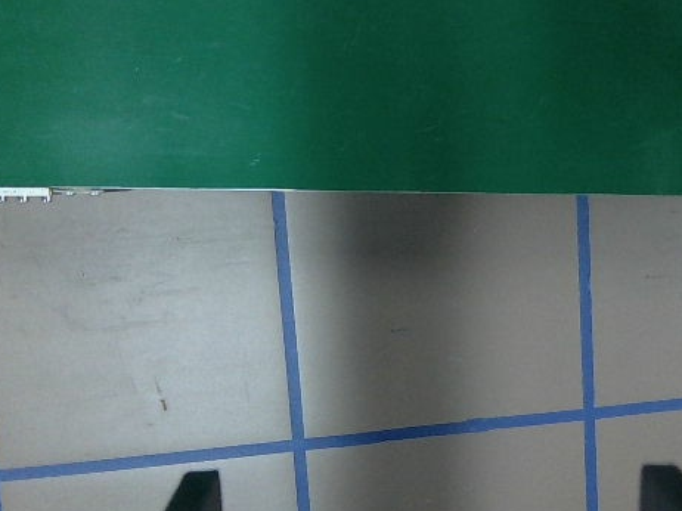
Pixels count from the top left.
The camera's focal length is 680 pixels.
[INFO] depth order point (30, 28) vs point (62, 365) - farther: point (62, 365)
[INFO] viewer distance to point (334, 387): 0.554 m
[INFO] point (257, 34) camera distance: 0.448 m
